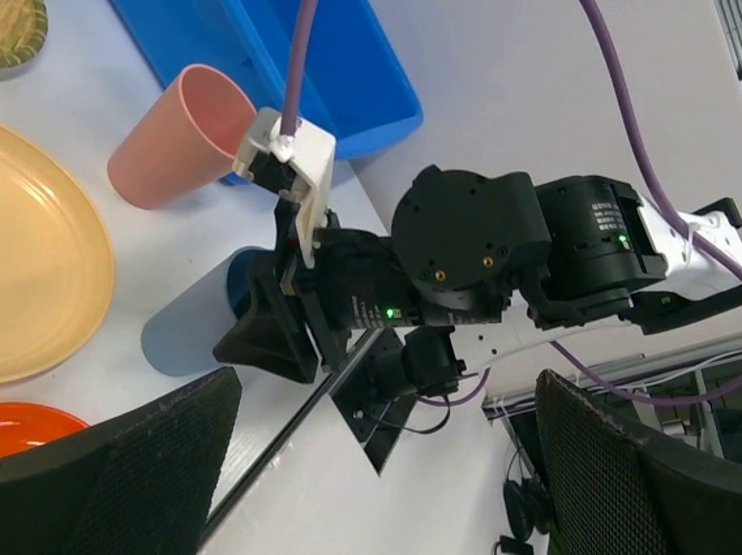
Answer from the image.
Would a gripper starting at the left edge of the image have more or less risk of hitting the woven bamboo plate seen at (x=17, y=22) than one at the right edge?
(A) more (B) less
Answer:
(A) more
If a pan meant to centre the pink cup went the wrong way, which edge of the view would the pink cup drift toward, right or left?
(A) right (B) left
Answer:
(B) left
